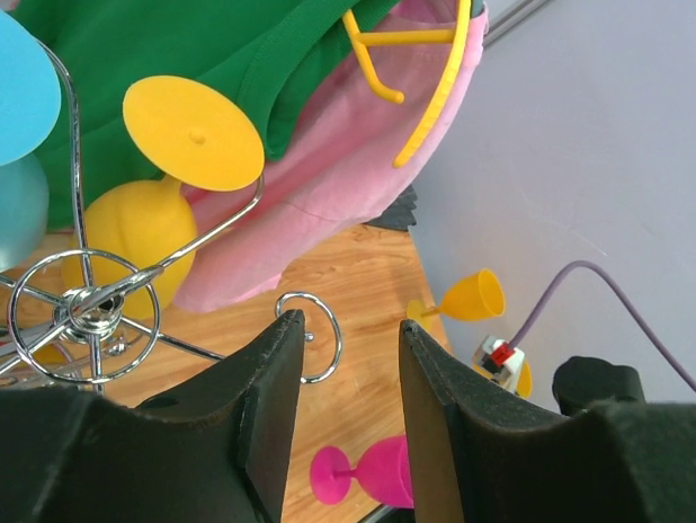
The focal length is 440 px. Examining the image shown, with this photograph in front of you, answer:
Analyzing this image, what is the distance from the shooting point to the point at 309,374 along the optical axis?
645mm

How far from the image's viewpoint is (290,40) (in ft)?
0.845

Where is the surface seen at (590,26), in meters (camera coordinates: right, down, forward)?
(0.415, -0.402, 0.747)

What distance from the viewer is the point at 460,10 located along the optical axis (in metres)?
0.208

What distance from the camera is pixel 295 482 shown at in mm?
567

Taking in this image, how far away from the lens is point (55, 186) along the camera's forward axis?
385mm

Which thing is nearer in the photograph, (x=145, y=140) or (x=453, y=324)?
(x=145, y=140)

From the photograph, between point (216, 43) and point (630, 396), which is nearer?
point (216, 43)

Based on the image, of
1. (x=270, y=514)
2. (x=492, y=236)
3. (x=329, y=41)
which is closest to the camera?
(x=270, y=514)

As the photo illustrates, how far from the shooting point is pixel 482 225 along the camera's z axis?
2.955 feet

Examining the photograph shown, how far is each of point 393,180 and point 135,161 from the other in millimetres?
204

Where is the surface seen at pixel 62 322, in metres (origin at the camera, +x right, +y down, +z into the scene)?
(-0.109, 0.023, 0.167)

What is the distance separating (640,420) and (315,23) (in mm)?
263

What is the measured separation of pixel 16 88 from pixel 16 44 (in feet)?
0.061

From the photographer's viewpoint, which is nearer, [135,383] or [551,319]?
[135,383]

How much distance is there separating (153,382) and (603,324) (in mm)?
723

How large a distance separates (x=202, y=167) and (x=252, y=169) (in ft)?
0.094

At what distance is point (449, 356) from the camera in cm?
10.5

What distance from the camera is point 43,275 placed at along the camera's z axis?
17.92 inches

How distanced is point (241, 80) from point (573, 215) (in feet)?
2.275

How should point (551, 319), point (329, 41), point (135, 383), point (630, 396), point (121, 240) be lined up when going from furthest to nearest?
point (551, 319) > point (135, 383) > point (630, 396) > point (121, 240) > point (329, 41)

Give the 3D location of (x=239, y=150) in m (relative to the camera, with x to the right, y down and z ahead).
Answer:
(-0.060, -0.062, 0.245)

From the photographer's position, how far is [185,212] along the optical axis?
11.55 inches
